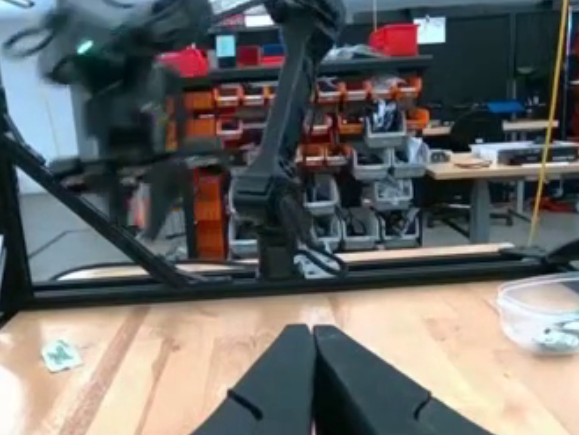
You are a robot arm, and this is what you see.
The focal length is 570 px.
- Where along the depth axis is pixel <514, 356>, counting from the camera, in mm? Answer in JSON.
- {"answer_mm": 551}
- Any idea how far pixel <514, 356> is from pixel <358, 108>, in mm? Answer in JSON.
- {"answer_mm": 1832}
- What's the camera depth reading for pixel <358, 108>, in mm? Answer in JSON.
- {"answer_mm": 2295}
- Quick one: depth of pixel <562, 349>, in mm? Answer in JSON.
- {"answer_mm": 547}
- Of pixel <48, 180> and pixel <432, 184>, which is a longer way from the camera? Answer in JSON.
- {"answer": "pixel <432, 184>"}
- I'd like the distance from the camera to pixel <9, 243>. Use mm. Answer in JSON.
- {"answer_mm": 725}
